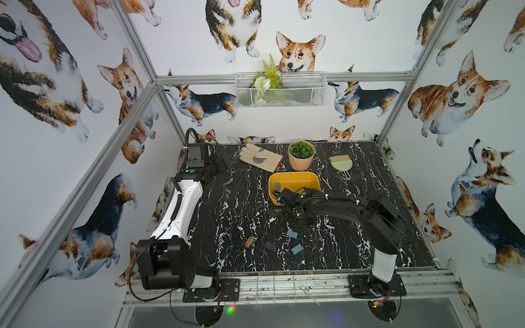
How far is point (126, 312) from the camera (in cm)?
71.5
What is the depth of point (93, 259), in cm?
61.0
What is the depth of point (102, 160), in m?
0.62
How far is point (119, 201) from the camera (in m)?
0.73
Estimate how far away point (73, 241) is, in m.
0.55
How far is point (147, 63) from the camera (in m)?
0.86
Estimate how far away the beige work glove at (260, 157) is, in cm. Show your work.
Opposite edges: (241, 149), (278, 165)
True size ≈ 24.4 cm
Apparent size = √((278 − 241)² + (165 − 149)²) = 40 px
Focal length ≈ 200 px
Depth = focal length × true size / apparent size = 200 × 24.4 / 40 = 122.0 cm
